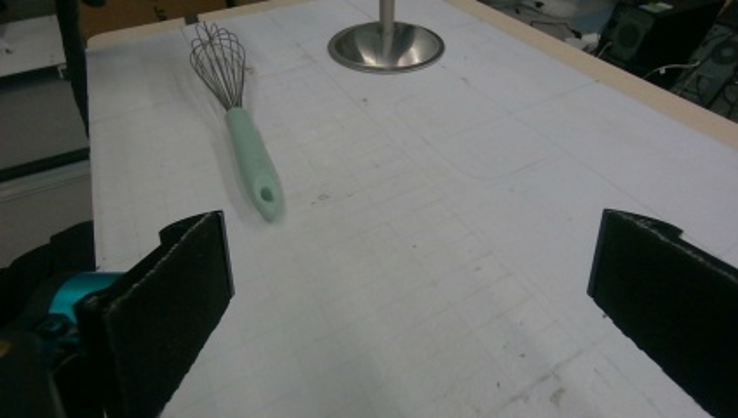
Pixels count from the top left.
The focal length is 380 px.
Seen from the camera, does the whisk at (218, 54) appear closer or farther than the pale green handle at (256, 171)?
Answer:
farther
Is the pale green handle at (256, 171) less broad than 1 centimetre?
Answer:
no
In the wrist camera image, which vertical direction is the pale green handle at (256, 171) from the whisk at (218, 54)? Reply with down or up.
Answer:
down
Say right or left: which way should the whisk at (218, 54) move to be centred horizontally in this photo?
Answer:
right
